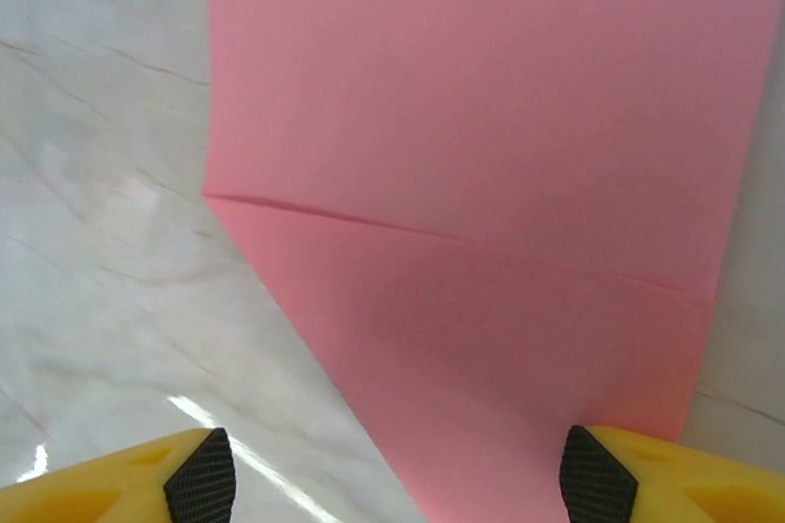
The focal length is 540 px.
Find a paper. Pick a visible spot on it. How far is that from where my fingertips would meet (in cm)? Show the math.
Where the fingertips would meet: at (398, 455), depth ≈ 9.3 cm
Paper: at (481, 125), depth ≈ 9.0 cm
Forward = object depth - fingertip depth = 9.0 - 9.3 = -0.3 cm
Right of the fingertips ≈ 1.4 cm
Down from the fingertips ≈ -5.6 cm
Straight-line distance = sqrt(forward^2 + right^2 + down^2) = sqrt((-0.3)^2 + 1.4^2 + (-5.6)^2) = 5.8 cm
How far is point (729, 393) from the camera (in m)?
0.082
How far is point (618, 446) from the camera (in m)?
0.079
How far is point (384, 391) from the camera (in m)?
0.107
